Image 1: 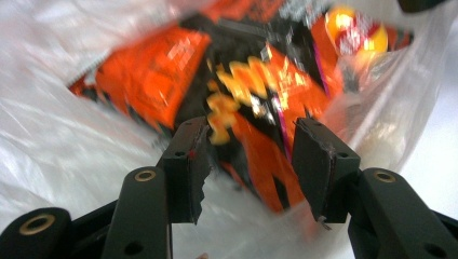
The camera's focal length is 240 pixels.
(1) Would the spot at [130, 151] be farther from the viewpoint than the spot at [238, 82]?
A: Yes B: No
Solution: A
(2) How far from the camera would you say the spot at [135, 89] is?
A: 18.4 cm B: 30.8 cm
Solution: A
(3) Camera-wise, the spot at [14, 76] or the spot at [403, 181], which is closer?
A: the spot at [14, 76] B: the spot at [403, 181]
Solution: B
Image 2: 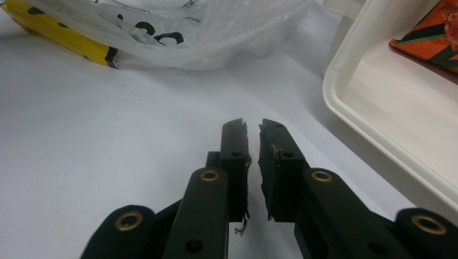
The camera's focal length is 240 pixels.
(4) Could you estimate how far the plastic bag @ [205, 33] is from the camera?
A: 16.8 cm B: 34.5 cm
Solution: A
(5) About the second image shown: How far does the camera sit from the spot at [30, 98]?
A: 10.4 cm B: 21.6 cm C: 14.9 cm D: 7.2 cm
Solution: C
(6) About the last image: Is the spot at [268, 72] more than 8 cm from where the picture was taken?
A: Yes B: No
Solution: A
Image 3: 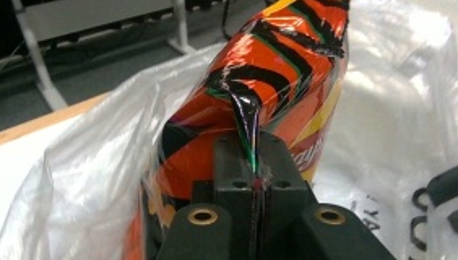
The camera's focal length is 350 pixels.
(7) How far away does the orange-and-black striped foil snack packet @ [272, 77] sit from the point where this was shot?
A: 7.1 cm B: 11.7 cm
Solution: B
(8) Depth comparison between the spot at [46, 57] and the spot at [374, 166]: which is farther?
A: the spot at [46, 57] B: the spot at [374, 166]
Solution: A
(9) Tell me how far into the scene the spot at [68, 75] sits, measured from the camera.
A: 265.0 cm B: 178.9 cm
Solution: B
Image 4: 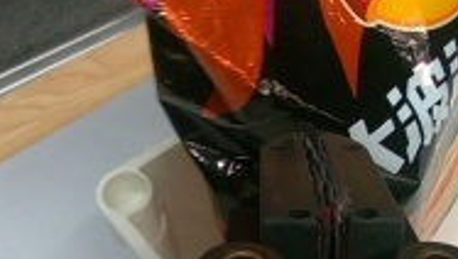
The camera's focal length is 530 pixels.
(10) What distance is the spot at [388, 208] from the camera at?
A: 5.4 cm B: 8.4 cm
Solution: B
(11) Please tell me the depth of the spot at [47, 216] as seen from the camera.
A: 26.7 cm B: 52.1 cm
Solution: A
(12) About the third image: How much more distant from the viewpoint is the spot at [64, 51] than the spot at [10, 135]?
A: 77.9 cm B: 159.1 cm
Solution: B
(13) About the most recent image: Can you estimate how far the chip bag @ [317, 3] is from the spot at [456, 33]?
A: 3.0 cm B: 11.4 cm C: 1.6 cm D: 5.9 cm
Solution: D
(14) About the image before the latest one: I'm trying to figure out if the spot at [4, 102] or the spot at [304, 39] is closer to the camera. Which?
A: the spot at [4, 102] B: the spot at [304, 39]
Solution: B
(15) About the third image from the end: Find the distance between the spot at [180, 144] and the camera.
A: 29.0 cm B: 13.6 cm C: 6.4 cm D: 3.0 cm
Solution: B
